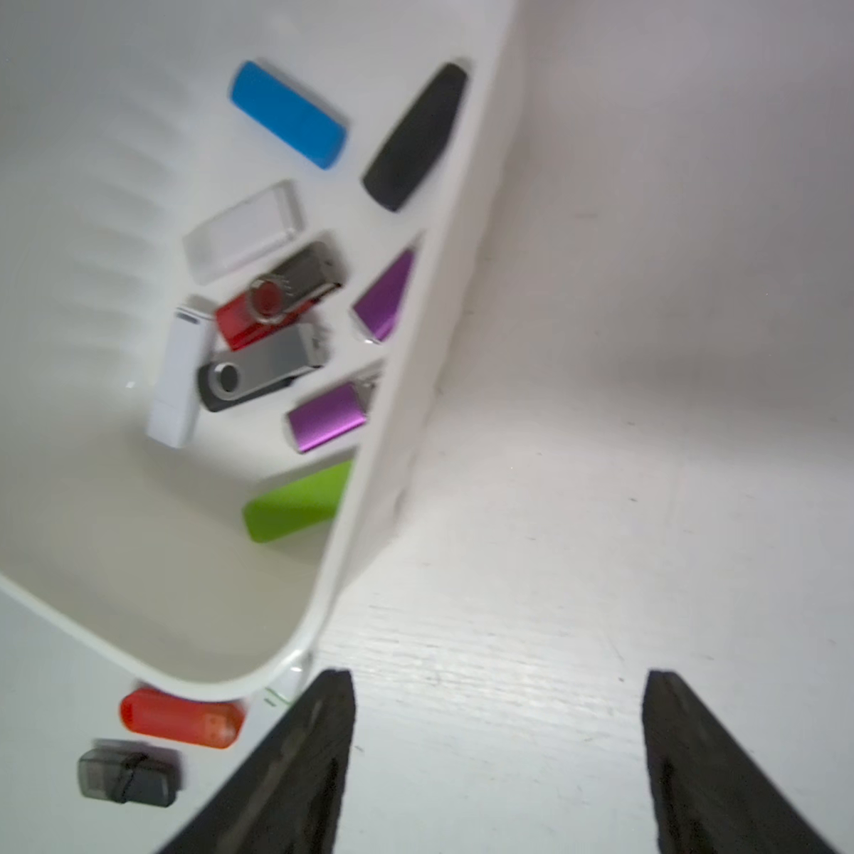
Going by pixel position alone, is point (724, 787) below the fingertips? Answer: Yes.
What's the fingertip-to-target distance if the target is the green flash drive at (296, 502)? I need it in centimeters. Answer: About 12.8 cm.
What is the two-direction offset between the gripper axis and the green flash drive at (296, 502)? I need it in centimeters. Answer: Left: 7.8 cm, down: 2.5 cm.
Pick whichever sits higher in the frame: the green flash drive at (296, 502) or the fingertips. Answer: The green flash drive at (296, 502).
